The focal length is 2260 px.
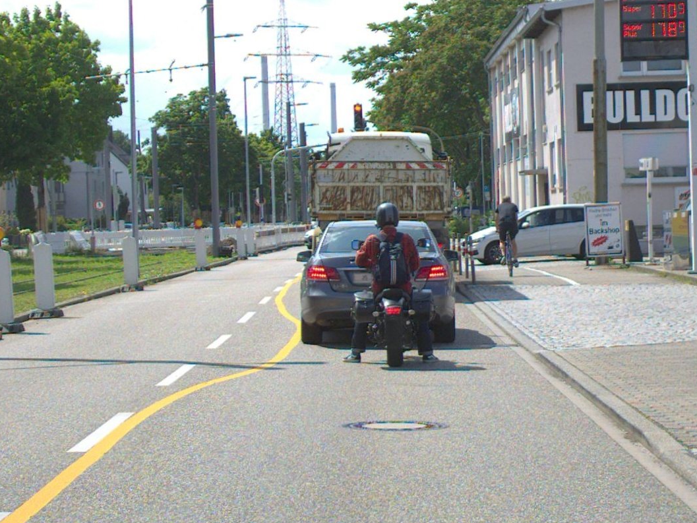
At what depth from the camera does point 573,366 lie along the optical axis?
72.8 feet

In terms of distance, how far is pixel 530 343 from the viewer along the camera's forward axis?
26.9 m

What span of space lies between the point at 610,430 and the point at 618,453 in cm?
147

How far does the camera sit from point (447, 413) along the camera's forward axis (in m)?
17.3

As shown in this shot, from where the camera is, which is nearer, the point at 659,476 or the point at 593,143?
the point at 659,476

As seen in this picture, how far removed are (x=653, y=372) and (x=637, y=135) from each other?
47.7 m

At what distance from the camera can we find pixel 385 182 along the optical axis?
39.7 m

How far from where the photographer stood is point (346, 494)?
40.1 ft

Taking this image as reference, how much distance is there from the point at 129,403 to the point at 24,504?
6617 millimetres

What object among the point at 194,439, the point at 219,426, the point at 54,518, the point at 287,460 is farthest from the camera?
the point at 219,426

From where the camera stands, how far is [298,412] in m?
17.5

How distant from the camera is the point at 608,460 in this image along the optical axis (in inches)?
548

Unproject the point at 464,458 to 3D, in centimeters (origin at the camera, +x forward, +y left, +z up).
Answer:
(1407, -72, -122)

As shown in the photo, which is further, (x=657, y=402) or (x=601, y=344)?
(x=601, y=344)

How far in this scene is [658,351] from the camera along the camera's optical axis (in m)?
23.3

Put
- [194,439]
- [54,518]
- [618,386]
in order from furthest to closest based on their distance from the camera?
[618,386] → [194,439] → [54,518]

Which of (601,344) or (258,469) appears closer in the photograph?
(258,469)

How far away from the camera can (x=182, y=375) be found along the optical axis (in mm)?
21810

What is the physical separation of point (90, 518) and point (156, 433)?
14.8 ft

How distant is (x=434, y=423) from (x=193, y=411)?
2.16m

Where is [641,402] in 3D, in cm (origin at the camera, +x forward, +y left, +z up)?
(1747, -227, -108)

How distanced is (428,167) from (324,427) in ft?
77.0

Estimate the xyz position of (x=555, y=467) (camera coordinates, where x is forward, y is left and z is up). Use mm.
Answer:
(13520, -1240, -1225)
